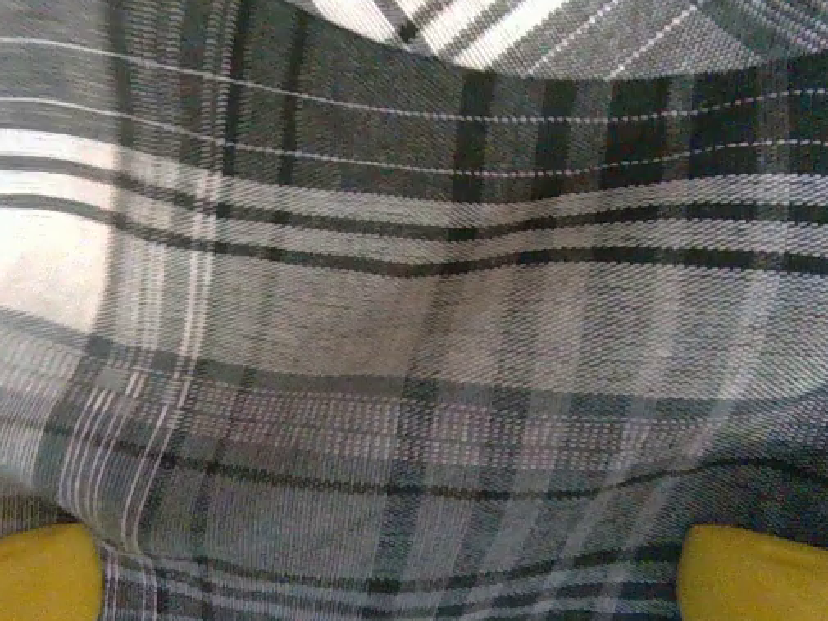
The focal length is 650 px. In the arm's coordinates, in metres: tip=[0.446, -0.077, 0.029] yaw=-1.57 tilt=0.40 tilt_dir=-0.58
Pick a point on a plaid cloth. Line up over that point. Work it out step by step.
Plaid cloth: at (148, 231)
Spot straight below the gripper: (387, 557)
Offset right in the image ≈ -0.032 m
Offset up in the image ≈ 0.047 m
Image right, in the arm's axes = (cos(yaw), sin(yaw)) = (cos(-1.57), sin(-1.57)) = (0.001, -1.000)
Image up, in the arm's axes = (-sin(yaw), cos(yaw)) = (1.000, 0.001)
Move = offset right × image right + offset up × image up = -0.032 × (0.001, -1.000) + 0.047 × (1.000, 0.001) = (0.047, 0.032) m
Target = tip + move = (0.446, -0.077) + (0.047, 0.032) = (0.493, -0.045) m
Length of the move = √(0.047² + 0.032²) = 0.057 m
Lined up before the move (within 0.02 m)? 0.057 ≥ 0.02, so no
